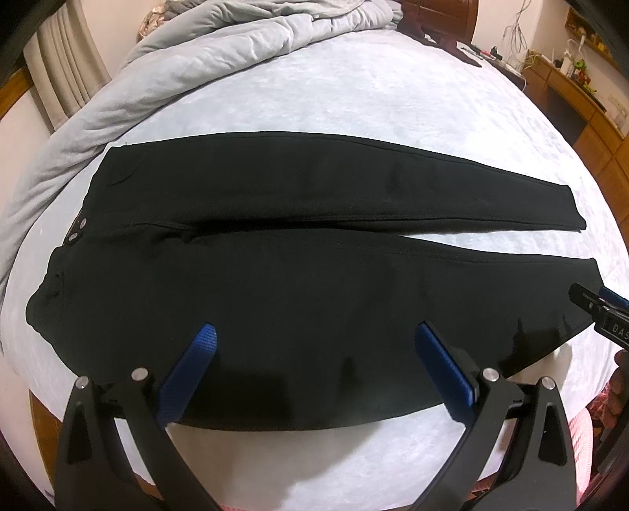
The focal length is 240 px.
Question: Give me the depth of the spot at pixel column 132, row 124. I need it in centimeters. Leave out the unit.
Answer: 30.8

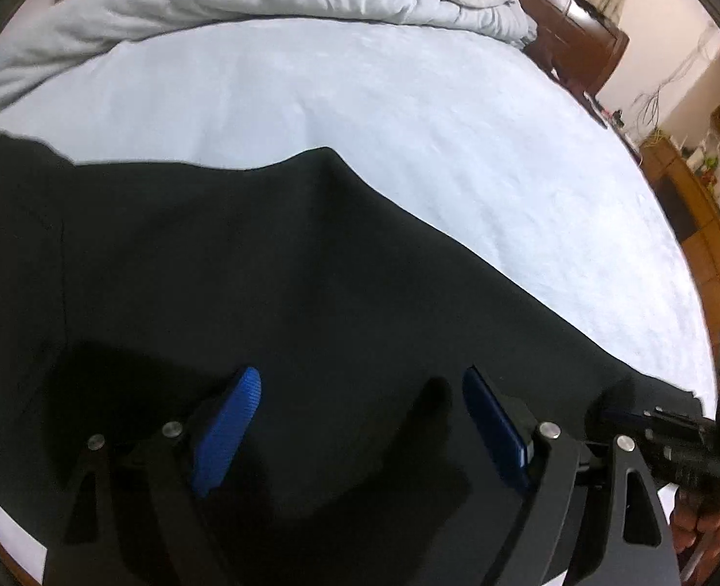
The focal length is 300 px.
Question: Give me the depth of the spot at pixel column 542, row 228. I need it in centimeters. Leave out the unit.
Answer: 25.2

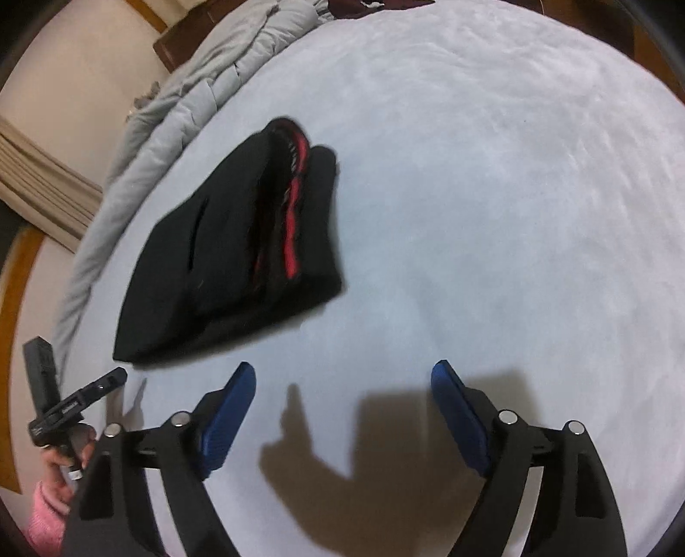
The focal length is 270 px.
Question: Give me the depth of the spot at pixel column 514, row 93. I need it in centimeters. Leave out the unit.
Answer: 17.9

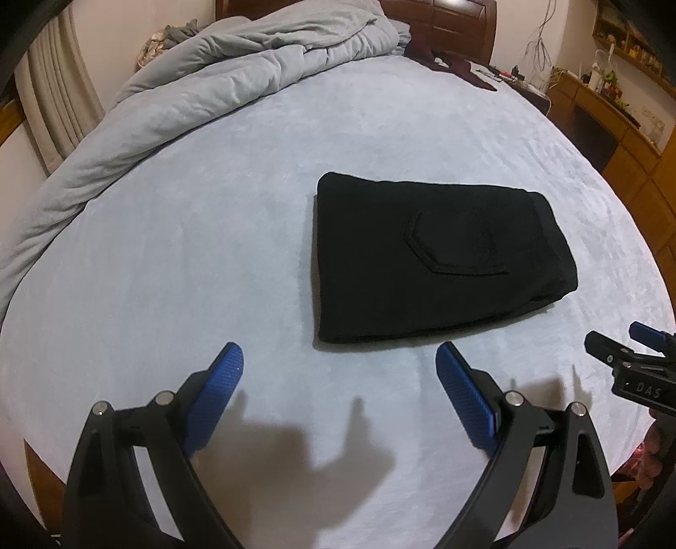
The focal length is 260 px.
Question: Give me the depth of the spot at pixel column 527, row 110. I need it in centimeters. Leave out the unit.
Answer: 68.8

